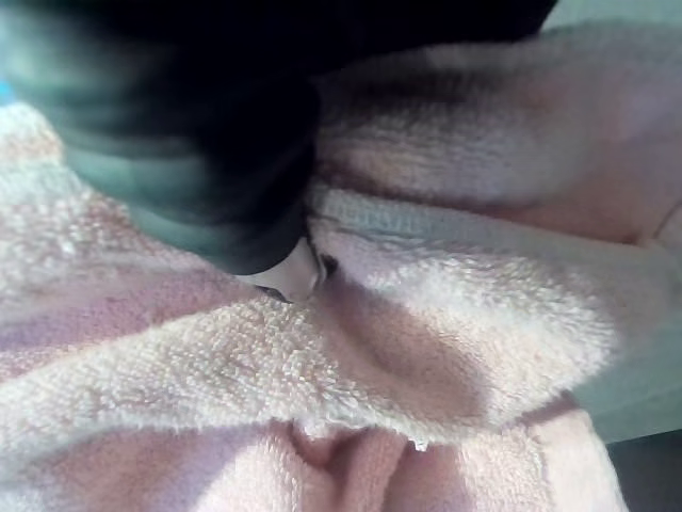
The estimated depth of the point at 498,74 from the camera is 7.7 centimeters.
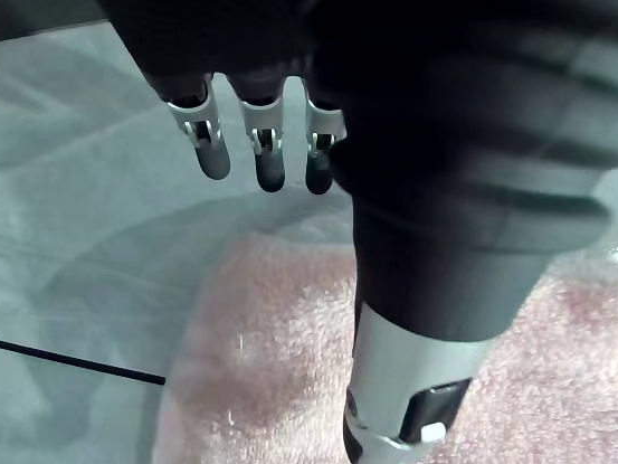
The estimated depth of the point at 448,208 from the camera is 4.9 centimeters.
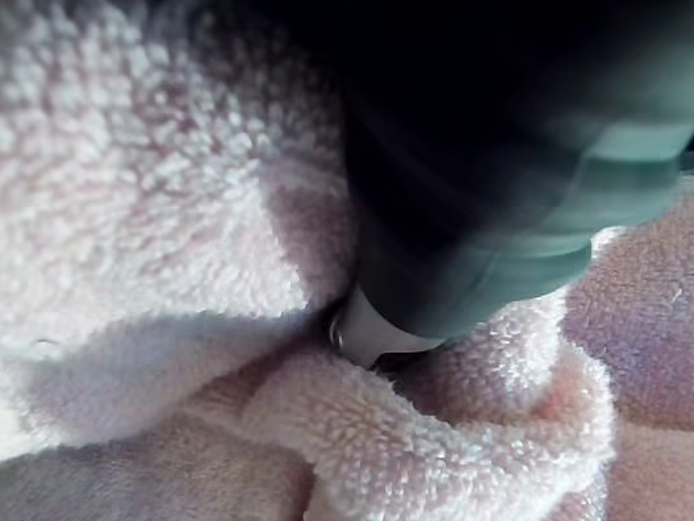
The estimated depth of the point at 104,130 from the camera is 6.6 centimeters.
